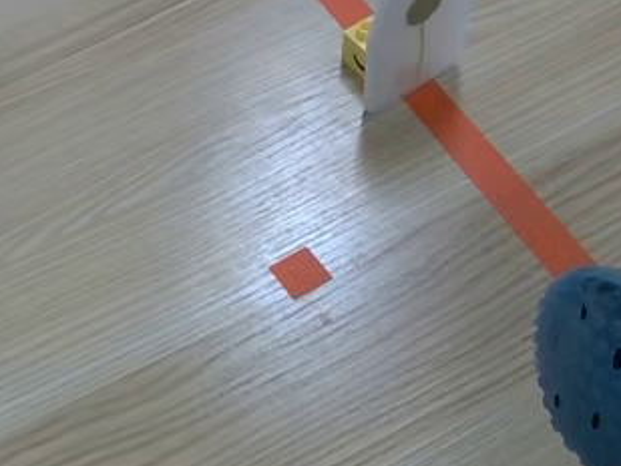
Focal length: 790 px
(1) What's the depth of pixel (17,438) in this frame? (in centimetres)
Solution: 30.8 cm.
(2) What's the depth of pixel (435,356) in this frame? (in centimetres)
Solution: 33.3 cm.
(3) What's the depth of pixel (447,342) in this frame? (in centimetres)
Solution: 33.6 cm.
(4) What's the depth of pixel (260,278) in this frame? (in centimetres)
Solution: 34.7 cm.
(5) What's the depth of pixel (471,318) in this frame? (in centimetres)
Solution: 34.1 cm.
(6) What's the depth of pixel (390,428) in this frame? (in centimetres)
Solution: 31.7 cm.
